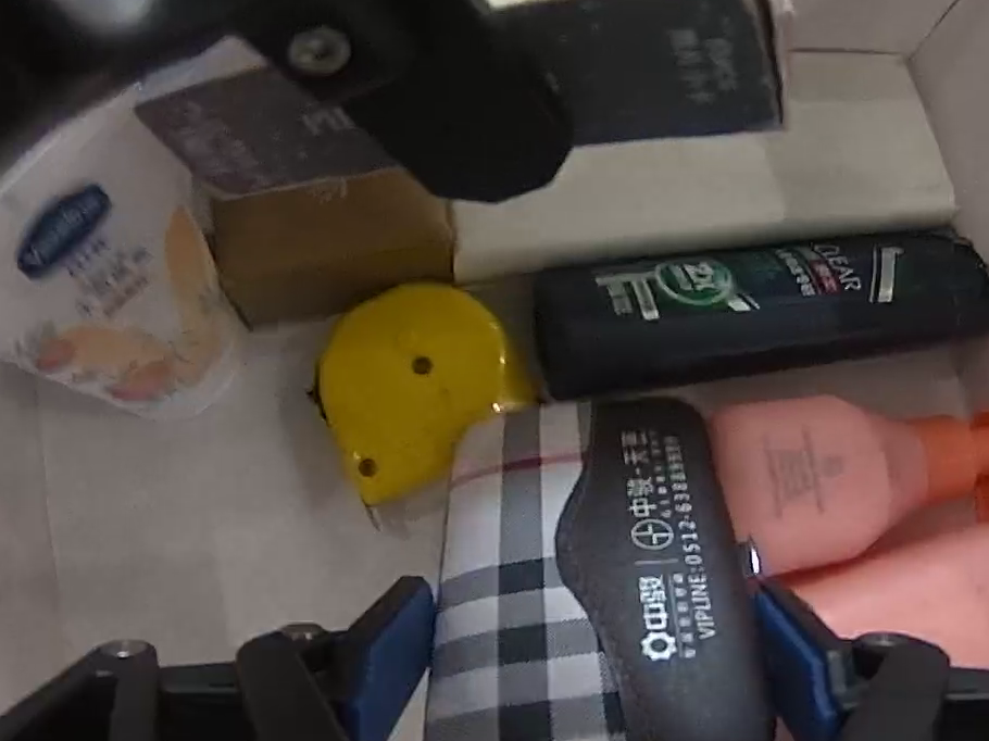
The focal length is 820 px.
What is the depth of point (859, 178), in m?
0.22
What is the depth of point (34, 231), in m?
0.11
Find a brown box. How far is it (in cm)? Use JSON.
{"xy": [327, 250], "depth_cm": 18.0}
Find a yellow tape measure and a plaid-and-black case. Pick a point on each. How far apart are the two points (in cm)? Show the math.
Yellow tape measure: at (414, 391), depth ≈ 19.4 cm
Plaid-and-black case: at (599, 598), depth ≈ 12.1 cm
Gap in the image plane ≈ 5.5 cm
Depth gap = 19.4 − 12.1 = 7.3 cm
Distance = √(gap in the image plane² + depth gap²) = √(5.5² + 7.3²) = 9.1 cm
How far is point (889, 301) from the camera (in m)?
0.21
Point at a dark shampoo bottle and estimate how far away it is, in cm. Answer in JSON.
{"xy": [773, 310], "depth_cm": 20.6}
